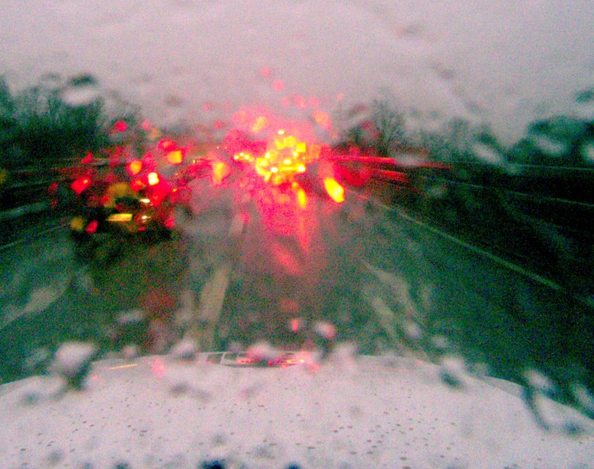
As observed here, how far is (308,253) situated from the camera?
8.06 m

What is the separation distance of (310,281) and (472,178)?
675 cm

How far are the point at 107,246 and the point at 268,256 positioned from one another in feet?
7.55

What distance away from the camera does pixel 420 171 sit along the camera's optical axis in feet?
52.0

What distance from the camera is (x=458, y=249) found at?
850cm

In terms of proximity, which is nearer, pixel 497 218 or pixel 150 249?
pixel 150 249

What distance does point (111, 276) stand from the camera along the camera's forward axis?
7.50 meters

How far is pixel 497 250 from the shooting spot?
8.22 metres

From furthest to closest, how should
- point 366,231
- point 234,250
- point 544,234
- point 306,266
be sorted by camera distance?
point 366,231, point 544,234, point 234,250, point 306,266

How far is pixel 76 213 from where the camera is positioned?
742 centimetres

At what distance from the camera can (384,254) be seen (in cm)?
807

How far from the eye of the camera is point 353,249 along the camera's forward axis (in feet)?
27.8

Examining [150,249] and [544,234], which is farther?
[544,234]

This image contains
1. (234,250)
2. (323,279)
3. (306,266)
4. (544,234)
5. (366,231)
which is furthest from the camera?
(366,231)

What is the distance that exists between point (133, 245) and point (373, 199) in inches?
398

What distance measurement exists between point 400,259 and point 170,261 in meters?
3.18

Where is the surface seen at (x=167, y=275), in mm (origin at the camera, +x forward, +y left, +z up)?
(6929, 1679, -511)

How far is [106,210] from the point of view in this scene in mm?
7499

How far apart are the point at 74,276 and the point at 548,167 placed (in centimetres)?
688

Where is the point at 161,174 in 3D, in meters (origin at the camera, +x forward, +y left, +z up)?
(7.82, 2.03, 0.88)

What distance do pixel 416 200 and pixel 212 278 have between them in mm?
10121

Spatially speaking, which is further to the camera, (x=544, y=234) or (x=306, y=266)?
(x=544, y=234)

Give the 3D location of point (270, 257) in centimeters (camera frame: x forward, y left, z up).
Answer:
(794, 41, -31)
